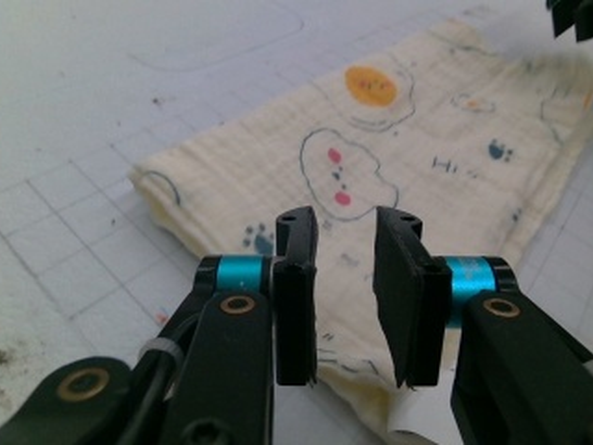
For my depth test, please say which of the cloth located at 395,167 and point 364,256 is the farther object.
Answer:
The farther one is the cloth located at 395,167.
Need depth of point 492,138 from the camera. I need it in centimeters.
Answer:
Its depth is about 26.2 cm.
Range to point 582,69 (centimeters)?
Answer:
About 35.7 cm from the camera.
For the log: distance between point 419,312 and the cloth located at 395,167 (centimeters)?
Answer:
Roughly 16.3 cm in a straight line.
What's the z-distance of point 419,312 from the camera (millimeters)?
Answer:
Its depth is about 73 mm.
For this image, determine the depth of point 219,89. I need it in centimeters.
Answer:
Approximately 24.8 cm.
